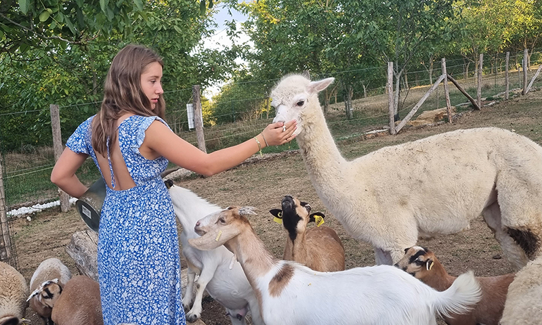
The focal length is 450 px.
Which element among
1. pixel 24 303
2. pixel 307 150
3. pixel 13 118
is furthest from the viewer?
pixel 13 118

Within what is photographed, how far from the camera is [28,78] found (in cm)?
1294

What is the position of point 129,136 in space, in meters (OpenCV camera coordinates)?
(-0.77, -0.14, 2.46)

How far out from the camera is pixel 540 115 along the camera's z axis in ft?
47.0

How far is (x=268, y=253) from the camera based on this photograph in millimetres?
3422

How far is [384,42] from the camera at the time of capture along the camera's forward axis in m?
16.5

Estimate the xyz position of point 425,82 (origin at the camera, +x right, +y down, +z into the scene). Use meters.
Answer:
(6.85, -3.55, 19.86)

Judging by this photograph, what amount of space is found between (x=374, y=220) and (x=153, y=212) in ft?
6.69

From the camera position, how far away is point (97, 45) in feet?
40.4

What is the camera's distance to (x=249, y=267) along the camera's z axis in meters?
3.35

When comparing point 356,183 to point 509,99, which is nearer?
point 356,183

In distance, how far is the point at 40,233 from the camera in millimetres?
8281

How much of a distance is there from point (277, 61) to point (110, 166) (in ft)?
59.5

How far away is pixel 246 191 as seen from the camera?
9406 mm

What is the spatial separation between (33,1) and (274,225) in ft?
14.5

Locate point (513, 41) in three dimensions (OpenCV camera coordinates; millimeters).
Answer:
(21229, -10600, 39344)

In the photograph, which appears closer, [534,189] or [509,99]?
[534,189]

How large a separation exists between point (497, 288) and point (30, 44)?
549cm

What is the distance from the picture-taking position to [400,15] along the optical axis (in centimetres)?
1688

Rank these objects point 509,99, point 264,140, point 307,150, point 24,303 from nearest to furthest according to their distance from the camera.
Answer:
point 264,140, point 307,150, point 24,303, point 509,99

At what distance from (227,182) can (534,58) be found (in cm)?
2891

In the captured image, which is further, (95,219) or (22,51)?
(22,51)

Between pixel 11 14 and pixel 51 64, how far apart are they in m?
8.44
